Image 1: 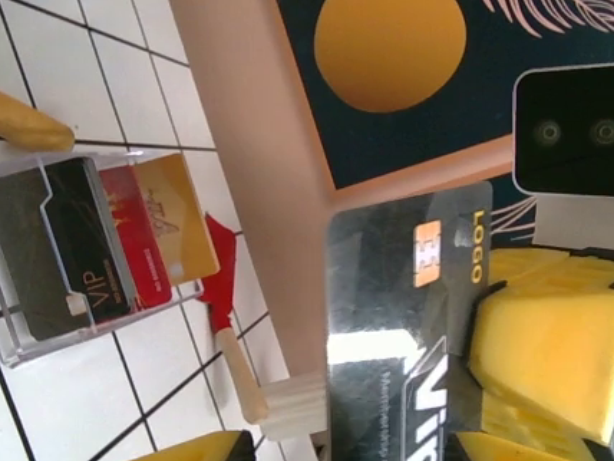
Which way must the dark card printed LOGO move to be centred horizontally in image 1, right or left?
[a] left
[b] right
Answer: a
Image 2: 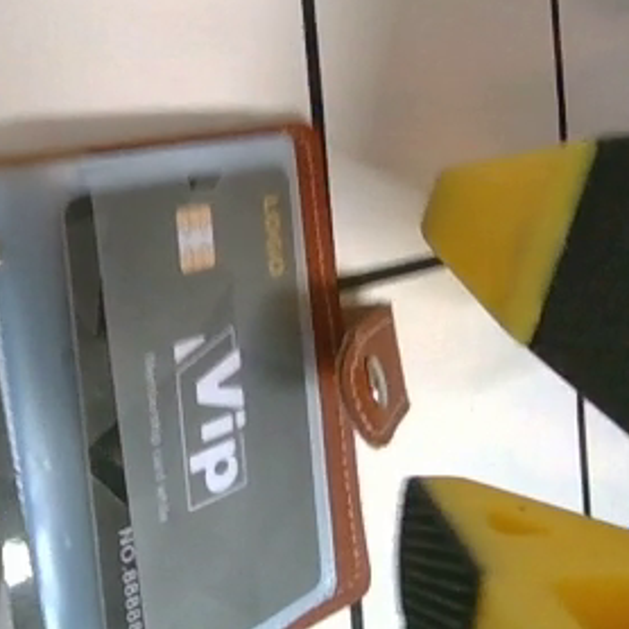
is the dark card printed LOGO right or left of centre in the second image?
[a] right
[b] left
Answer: b
